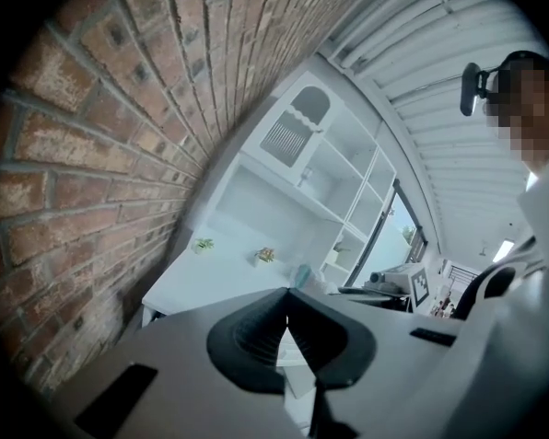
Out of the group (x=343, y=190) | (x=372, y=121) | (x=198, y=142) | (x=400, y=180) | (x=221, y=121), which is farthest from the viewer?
(x=400, y=180)

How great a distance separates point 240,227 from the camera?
88.9 cm

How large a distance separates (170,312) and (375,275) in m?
0.459

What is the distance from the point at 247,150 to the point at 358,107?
4.596ft

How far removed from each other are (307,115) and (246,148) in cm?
37.3

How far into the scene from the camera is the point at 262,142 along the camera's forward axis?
1.943 feet

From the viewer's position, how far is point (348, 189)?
84.9 cm

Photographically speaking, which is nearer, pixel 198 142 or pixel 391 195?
pixel 198 142

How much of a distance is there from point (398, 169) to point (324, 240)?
1.895 metres

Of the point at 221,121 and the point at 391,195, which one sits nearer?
the point at 221,121

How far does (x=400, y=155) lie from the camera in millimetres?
1371

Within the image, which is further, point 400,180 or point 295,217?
point 400,180

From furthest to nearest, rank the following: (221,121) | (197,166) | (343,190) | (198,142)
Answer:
(343,190) → (197,166) → (221,121) → (198,142)

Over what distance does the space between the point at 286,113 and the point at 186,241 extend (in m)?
0.955

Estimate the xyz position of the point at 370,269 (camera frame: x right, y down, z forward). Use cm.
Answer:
(149.3, 78.1, 181.1)

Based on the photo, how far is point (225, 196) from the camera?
2.742ft

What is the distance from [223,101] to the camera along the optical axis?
0.390 metres

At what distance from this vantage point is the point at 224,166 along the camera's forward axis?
0.847 meters

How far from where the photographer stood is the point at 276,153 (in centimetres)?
61.3

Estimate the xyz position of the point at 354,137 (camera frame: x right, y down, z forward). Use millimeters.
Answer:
(575, -609, 843)

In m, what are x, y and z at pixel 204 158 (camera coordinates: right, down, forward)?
(-0.328, -0.281, 0.585)

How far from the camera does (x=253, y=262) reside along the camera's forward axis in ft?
2.785

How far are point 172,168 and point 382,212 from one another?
2.320 m
